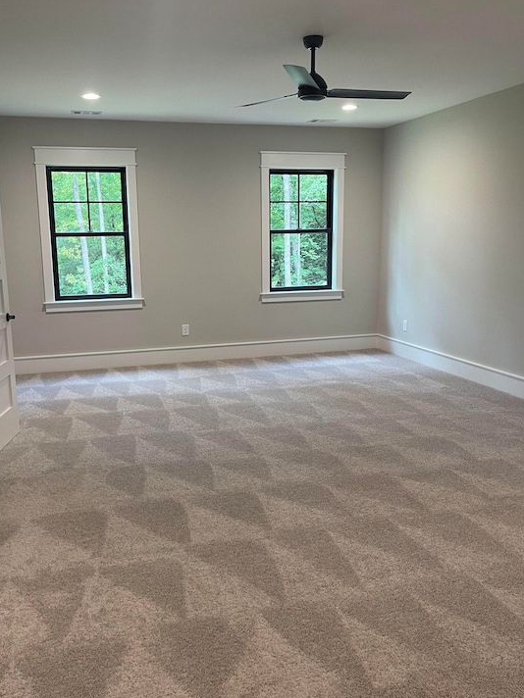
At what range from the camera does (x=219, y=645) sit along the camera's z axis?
2074mm

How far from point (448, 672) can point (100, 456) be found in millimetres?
2638

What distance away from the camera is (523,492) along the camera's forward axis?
334 centimetres

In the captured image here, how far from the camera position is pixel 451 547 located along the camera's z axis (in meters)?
2.75

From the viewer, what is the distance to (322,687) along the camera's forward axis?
188 cm

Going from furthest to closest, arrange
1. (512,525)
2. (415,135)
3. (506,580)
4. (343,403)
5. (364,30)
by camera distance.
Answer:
(415,135) > (343,403) > (364,30) > (512,525) > (506,580)

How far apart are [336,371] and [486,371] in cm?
150

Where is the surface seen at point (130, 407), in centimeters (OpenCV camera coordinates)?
(-115, 51, 506)

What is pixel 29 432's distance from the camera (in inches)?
174

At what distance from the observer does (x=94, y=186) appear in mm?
6367

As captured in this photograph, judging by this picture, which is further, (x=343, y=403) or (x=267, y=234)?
(x=267, y=234)

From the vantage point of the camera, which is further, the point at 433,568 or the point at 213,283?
the point at 213,283

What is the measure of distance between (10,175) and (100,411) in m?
2.84

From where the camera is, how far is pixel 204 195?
6.64 metres

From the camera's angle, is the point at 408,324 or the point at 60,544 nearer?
the point at 60,544

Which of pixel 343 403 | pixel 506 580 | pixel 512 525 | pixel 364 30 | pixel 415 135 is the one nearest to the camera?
pixel 506 580

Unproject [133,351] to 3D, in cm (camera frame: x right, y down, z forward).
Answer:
(-147, 3, 666)

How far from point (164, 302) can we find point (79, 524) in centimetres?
399

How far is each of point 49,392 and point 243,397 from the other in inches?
74.7

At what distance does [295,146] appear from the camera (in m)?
6.87

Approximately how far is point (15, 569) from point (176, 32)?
306cm

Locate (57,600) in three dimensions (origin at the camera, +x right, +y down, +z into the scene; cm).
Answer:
(-83, 102, 234)

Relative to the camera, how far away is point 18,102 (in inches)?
206
